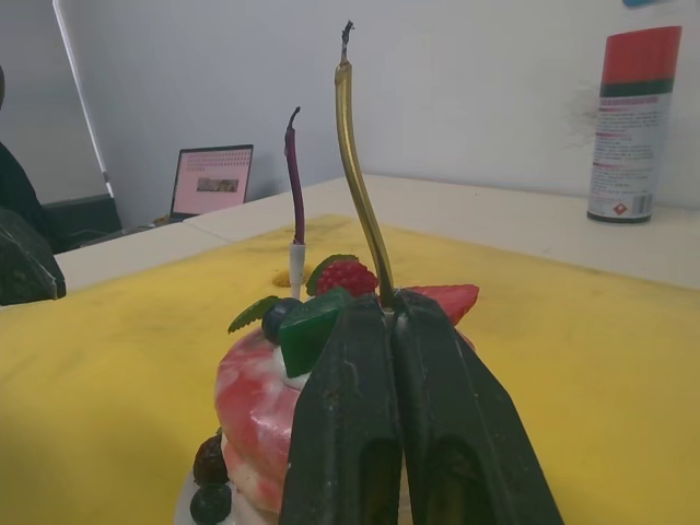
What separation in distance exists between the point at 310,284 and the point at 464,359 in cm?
7.6

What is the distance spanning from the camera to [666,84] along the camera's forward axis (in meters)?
0.409

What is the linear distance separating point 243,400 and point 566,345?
20.1 centimetres

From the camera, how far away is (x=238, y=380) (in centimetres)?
12.6

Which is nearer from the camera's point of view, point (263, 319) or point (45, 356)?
point (263, 319)

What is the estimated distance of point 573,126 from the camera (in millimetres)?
560

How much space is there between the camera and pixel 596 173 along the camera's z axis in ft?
1.554

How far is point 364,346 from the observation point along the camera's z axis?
0.072 meters

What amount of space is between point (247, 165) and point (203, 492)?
1064 mm

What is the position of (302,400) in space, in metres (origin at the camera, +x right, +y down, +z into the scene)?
(-0.007, 0.022, 0.066)

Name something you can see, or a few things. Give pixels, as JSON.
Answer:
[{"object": "gold candle", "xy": [357, 164]}]

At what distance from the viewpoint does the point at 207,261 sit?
42.3 centimetres

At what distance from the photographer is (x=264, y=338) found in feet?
0.453

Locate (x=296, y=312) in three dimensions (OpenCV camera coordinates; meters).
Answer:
(-0.015, 0.015, 0.121)

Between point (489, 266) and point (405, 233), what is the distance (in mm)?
121

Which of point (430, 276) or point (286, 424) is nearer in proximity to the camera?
point (286, 424)

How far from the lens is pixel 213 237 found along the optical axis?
1.744 feet

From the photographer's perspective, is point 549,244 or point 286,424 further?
point 549,244
